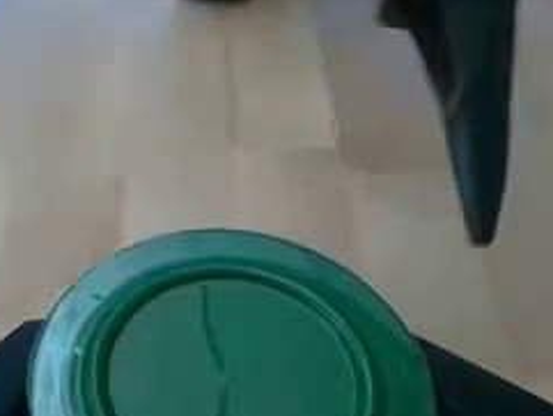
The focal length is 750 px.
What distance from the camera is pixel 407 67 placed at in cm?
39.1

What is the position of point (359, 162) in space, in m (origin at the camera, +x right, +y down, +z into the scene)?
(0.034, -0.020, 0.337)

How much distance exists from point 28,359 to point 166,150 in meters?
0.25

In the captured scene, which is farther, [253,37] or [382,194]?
[253,37]

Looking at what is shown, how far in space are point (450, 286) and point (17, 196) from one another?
0.17 meters

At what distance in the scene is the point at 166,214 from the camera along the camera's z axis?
0.985 ft

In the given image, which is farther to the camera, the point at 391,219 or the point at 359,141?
the point at 359,141

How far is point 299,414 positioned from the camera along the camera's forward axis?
0.261 feet

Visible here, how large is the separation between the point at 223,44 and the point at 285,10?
1.91 inches

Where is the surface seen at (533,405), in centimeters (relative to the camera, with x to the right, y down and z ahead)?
(2.6, 2.1, 8.4)

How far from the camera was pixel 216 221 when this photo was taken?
301 mm

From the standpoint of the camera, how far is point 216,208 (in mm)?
306

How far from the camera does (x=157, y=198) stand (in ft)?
1.00

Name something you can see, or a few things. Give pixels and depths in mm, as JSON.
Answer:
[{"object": "green-lidded jar", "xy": [230, 410], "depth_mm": 79}]

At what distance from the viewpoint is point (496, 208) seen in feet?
0.63

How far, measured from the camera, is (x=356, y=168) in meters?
0.33

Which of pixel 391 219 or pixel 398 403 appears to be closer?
pixel 398 403

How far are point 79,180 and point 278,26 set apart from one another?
154 millimetres
